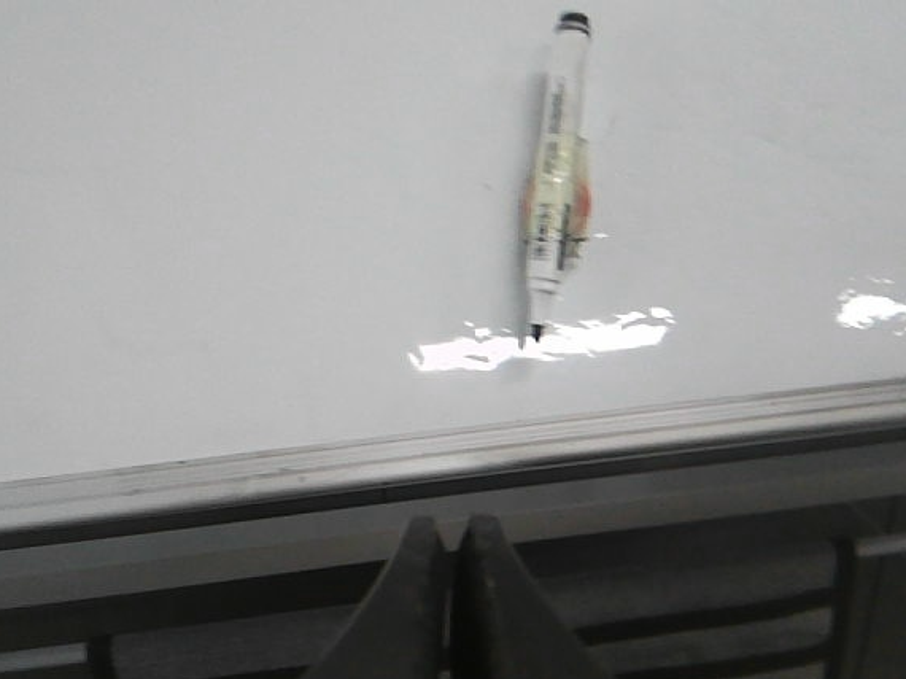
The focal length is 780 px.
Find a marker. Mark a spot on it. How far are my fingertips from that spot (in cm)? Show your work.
Where the fingertips would meet: at (447, 572), depth ~ 11.6 cm
Marker: at (557, 199), depth ~ 32.1 cm
Forward = object depth - fingertip depth = 32.1 - 11.6 = 20.5 cm
Right of the fingertips ~ 4.4 cm
Down from the fingertips ~ -9.5 cm
Total distance = sqrt(forward**2 + right**2 + down**2) = sqrt(20.5**2 + 4.4**2 + (-9.5)**2) = 23.0 cm
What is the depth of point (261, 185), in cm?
33.3
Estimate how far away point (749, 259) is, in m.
0.351
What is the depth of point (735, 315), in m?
0.348
